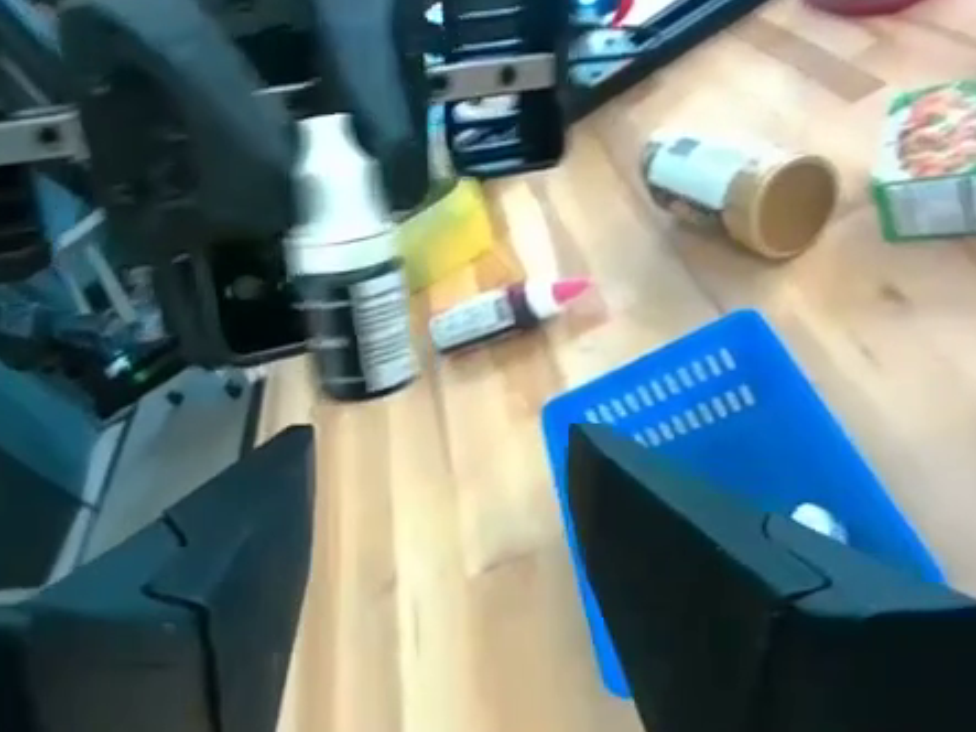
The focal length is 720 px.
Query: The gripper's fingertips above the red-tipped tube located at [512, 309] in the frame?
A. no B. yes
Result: A
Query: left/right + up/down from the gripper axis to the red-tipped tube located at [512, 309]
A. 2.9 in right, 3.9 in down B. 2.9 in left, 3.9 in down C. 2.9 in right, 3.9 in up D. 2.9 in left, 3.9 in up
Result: A
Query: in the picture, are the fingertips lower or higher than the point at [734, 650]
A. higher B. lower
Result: A
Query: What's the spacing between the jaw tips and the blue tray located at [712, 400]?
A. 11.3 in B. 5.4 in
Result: A
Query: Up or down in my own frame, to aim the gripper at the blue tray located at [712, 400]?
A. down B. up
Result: A
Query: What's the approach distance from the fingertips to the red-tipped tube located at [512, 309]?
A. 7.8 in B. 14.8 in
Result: B
